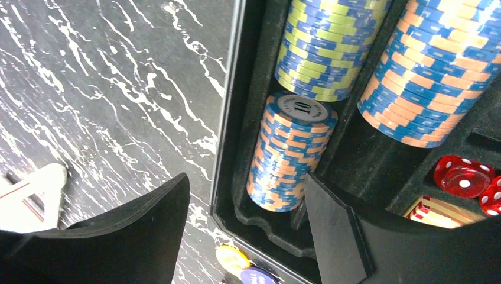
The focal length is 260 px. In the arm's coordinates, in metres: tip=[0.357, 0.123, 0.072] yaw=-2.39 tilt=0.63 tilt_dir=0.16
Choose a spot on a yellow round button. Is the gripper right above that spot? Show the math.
Yellow round button: pixel (232, 258)
Where the gripper would land: (250, 161)
Gap right in the picture ≈ -0.048 m
Gap up in the picture ≈ -0.181 m
Picture right, in the arm's axes = (cos(yaw), sin(yaw)) = (cos(-2.39), sin(-2.39)) = (-0.731, -0.683)
Picture up, in the arm's axes = (-sin(yaw), cos(yaw)) = (0.683, -0.731)
Move = gap right × picture right + gap up × picture up = -0.048 × (-0.731, -0.683) + (-0.181) × (0.683, -0.731) = (-0.089, 0.165) m
Target = tip + move = (0.357, 0.123) + (-0.089, 0.165) = (0.268, 0.288) m
Length of the move = √((-0.089)² + 0.165²) = 0.187 m
Lined up (within 0.02 m)? 0.187 ≥ 0.02, so no
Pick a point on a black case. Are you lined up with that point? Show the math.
Black case: pixel (371, 177)
Where the gripper would land: (250, 161)
Gap right in the picture ≈ 0.068 m
Gap up in the picture ≈ -0.010 m
Picture right, in the arm's axes = (cos(yaw), sin(yaw)) = (cos(-2.39), sin(-2.39)) = (-0.731, -0.683)
Picture up, in the arm's axes = (-sin(yaw), cos(yaw)) = (0.683, -0.731)
Move = gap right × picture right + gap up × picture up = 0.068 × (-0.731, -0.683) + (-0.010) × (0.683, -0.731) = (-0.057, -0.039) m
Target = tip + move = (0.357, 0.123) + (-0.057, -0.039) = (0.300, 0.084) m
Length of the move = √((-0.057)² + (-0.039)²) = 0.069 m
Lined up (within 0.02 m)? 0.069 ≥ 0.02, so no
